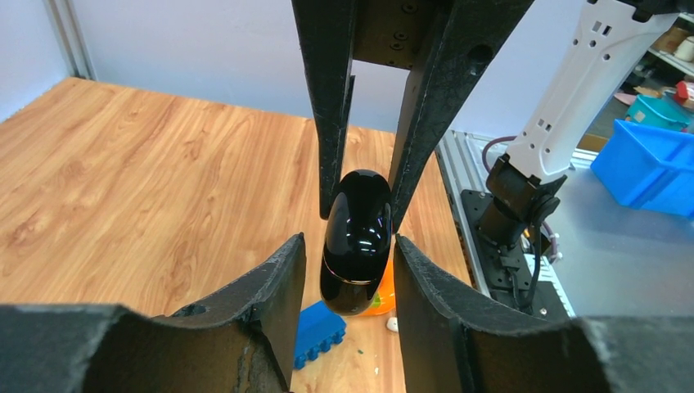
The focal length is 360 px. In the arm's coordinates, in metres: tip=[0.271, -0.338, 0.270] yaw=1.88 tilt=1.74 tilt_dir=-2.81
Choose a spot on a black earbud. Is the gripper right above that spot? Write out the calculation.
Black earbud: pixel (360, 225)
Going straight down, the gripper lands at: (350, 241)
Offset right in the image ≈ 0.000 m
Offset up in the image ≈ -0.018 m (measured in the arm's xy plane; from this camera angle, the point appears above the landing spot)
Image right, in the arm's axes = (cos(yaw), sin(yaw)) = (cos(1.88), sin(1.88)) = (-0.304, 0.953)
Image up, in the arm's axes = (-sin(yaw), cos(yaw)) = (-0.953, -0.304)
Move = offset right × image right + offset up × image up = 0.000 × (-0.304, 0.953) + (-0.018) × (-0.953, -0.304) = (0.017, 0.005) m
Target = tip + move = (0.271, -0.338) + (0.017, 0.005) = (0.288, -0.333) m
Distance to move = √(0.017² + 0.005²) = 0.018 m
Lined up (within 0.02 m)? 0.018 < 0.02, so yes
